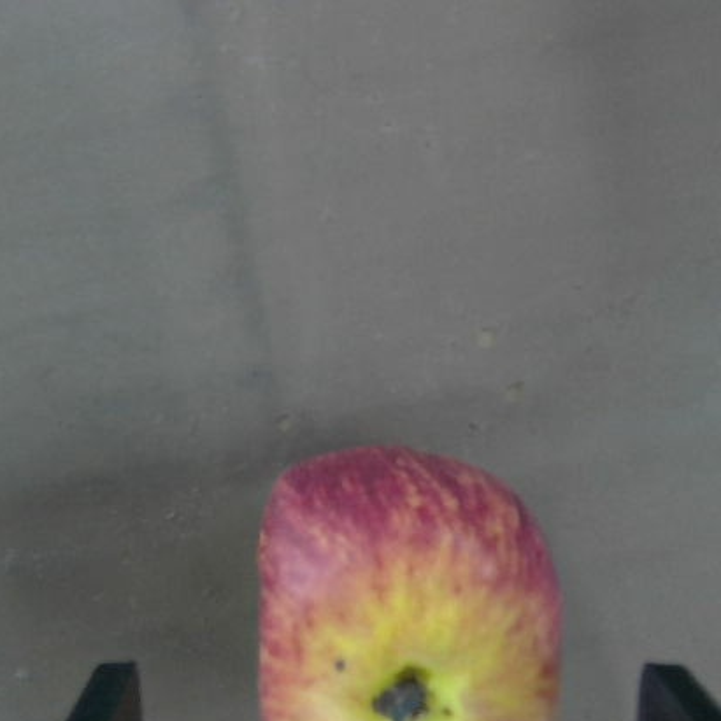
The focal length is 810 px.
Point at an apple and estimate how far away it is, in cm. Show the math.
Pixel: (407, 679)
Edges: (260, 638), (558, 638)
Size in pixels = 558 - 260 = 298 px
True size ≈ 7.0 cm
Depth = focal length · true size / size in pixels = 810 · 7.0 / 298 = 19.0 cm
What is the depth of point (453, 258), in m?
0.231
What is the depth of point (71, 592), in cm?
24.4
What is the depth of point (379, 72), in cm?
22.5
